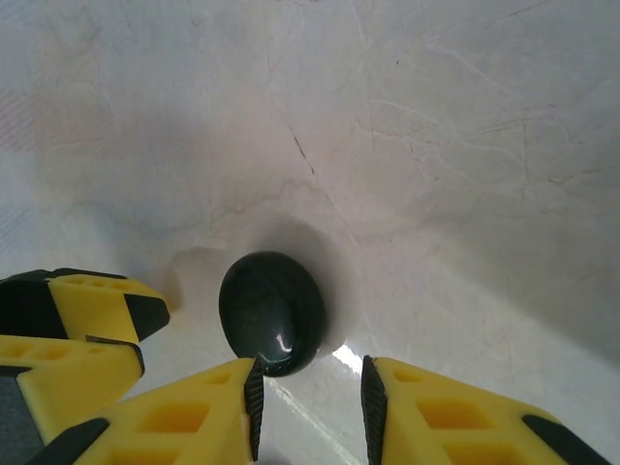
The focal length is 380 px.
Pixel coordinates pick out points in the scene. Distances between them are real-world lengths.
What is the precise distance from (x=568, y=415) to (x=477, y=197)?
2.41 inches

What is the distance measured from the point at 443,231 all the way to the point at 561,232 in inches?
1.18

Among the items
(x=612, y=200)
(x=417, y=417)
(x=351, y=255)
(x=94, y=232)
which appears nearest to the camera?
(x=417, y=417)

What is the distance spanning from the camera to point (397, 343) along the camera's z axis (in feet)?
0.419

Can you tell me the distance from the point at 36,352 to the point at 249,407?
0.106 m

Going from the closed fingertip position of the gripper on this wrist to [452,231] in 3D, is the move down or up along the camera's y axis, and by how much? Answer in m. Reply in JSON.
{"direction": "up", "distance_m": 0.036}

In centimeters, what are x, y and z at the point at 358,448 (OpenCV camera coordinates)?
(2.0, 8.1, 14.3)

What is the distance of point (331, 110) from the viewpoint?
5.31 inches

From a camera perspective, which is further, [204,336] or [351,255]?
[204,336]

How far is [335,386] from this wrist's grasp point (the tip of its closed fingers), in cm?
6.0

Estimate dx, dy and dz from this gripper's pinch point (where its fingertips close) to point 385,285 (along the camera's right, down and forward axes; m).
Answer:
(0.025, -0.018, 0.036)

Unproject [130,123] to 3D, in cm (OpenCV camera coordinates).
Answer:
(-10.6, -6.7, 22.9)

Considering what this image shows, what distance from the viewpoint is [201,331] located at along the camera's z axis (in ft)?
0.665

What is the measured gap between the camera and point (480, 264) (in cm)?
10.8

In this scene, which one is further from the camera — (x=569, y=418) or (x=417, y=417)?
(x=569, y=418)

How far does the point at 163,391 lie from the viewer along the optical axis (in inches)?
2.82

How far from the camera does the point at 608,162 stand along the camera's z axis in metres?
0.087

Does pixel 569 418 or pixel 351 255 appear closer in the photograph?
pixel 569 418

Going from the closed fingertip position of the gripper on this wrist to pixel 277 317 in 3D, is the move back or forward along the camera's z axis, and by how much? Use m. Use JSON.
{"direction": "forward", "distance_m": 0.041}

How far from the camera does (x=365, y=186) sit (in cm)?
12.9

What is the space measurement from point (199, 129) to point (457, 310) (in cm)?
14.2

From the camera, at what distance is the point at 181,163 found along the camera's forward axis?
0.198m

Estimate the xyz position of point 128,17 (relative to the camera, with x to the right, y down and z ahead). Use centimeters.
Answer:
(-10.2, -12.5, 21.8)

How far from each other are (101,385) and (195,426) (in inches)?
3.88

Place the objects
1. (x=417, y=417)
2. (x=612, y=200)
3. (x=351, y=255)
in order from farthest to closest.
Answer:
(x=351, y=255) → (x=612, y=200) → (x=417, y=417)

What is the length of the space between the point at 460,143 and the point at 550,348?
0.060 meters

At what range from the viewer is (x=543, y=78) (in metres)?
0.093
